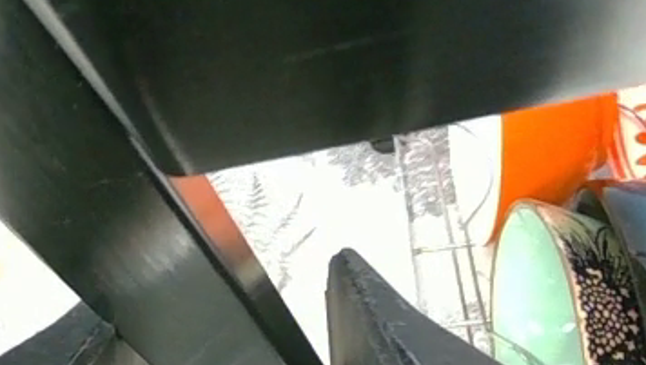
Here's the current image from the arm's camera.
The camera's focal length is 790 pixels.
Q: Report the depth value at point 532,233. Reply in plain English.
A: 276 mm, roughly.
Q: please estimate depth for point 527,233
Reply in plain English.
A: 281 mm.
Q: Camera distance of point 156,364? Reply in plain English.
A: It's about 89 mm away.
